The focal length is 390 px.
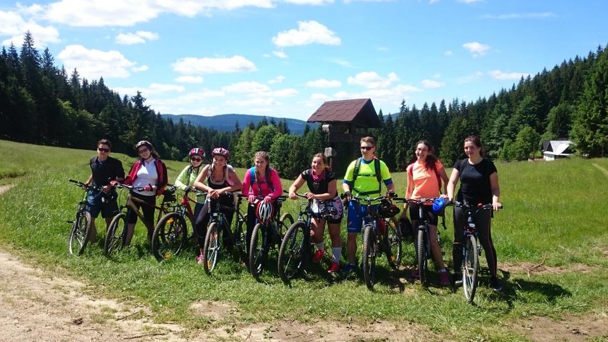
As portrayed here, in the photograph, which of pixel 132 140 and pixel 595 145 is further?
pixel 132 140

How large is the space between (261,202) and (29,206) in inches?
287

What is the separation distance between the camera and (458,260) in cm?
635

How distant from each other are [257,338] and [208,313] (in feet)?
3.13

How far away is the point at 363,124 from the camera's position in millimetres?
10431

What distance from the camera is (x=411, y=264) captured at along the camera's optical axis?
7455 millimetres

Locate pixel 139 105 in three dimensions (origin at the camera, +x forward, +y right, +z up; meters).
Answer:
(63.92, -26.78, 10.65)

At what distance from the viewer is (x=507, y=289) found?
20.2ft

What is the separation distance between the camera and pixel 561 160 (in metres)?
26.8

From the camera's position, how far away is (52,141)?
64.9 metres

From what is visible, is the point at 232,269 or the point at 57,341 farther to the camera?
the point at 232,269

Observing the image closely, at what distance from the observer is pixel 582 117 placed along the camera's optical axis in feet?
155

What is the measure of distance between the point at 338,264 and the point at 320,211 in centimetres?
104

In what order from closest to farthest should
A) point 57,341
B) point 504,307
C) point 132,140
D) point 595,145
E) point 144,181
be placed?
point 57,341 → point 504,307 → point 144,181 → point 595,145 → point 132,140

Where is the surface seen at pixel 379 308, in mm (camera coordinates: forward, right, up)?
(5231, 1005, -1825)

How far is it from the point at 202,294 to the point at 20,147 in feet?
117

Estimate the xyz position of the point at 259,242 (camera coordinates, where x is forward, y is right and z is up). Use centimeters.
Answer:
(757, -86, -139)

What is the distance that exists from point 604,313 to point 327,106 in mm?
7550

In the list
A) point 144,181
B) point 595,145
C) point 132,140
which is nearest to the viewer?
point 144,181

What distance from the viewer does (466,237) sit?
5.96 metres

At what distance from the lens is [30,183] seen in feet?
45.0

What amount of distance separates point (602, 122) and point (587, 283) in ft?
159

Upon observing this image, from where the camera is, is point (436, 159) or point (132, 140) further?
point (132, 140)
